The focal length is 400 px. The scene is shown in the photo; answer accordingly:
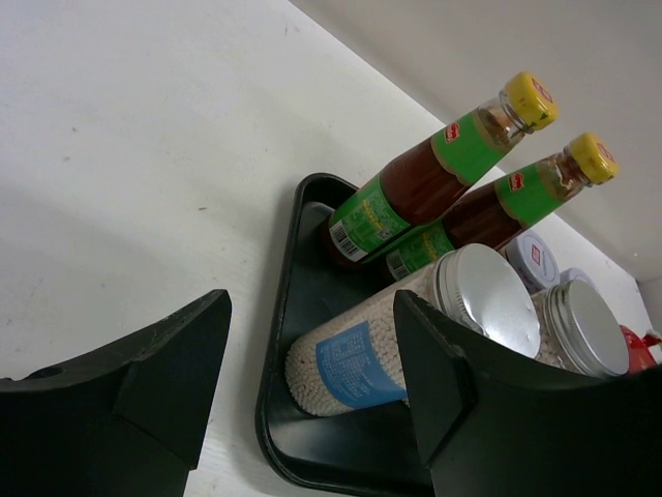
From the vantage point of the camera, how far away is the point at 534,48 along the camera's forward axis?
0.510 metres

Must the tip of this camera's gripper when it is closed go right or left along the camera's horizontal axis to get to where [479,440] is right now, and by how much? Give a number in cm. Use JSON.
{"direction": "right", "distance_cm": 3.1}

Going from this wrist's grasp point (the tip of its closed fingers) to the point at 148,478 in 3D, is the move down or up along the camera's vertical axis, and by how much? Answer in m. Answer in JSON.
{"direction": "down", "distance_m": 0.031}

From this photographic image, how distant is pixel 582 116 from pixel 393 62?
0.921 ft

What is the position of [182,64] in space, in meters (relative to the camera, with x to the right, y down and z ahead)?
(-0.121, -0.162, 0.343)

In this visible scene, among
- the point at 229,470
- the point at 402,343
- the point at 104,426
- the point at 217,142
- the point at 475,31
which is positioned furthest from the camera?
the point at 475,31

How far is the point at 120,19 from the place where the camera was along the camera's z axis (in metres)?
0.326

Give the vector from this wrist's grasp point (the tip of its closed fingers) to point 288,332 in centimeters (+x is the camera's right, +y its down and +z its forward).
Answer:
(-2.0, 3.9, 13.6)

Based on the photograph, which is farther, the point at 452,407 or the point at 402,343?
the point at 402,343

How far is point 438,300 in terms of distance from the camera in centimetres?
17.2

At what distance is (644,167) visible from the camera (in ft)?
2.011

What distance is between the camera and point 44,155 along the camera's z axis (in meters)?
0.244

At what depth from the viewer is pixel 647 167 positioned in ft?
2.010

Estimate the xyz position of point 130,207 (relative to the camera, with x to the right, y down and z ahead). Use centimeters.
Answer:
(-12.5, -3.0, 26.1)

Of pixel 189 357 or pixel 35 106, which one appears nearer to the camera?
pixel 189 357

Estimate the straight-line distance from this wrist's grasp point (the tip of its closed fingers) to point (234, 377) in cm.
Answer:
12.8

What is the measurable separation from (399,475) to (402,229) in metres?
0.176

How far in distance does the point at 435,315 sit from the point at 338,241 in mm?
212

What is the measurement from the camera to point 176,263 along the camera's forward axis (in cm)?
26.2

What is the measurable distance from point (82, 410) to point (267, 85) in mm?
385

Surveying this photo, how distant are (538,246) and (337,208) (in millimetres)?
186

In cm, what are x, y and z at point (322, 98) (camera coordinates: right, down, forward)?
(-0.2, -16.9, 43.9)

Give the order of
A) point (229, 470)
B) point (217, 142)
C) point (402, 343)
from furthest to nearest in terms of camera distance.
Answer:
point (217, 142), point (229, 470), point (402, 343)

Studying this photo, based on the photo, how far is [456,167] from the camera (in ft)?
0.815

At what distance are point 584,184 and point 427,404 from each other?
220mm

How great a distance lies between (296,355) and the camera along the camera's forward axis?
262 millimetres

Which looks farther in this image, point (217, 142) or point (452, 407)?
point (217, 142)
